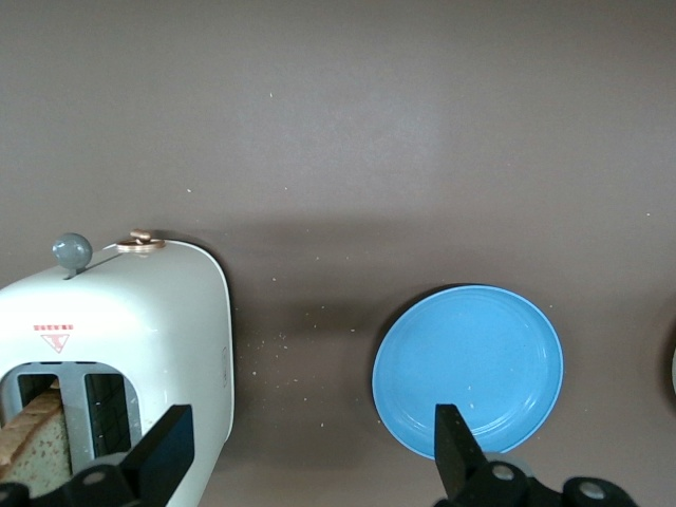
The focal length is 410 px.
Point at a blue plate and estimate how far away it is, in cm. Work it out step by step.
Pixel: (472, 348)
Edge pixels: (373, 378), (562, 362)
Apparent span = √((562 − 373)² + (378 − 362)²) = 190 px
Actual span ≈ 19.8 cm
Distance from the camera = focal length × actual span ÷ apparent span = 410 × 19.8 ÷ 190 = 42.7 cm
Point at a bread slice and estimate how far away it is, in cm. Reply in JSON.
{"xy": [34, 438], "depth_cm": 24.3}
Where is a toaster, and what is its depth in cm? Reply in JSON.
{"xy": [128, 326], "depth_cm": 25.6}
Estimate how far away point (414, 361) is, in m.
0.433
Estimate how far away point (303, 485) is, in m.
0.465
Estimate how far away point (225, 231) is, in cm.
40.6
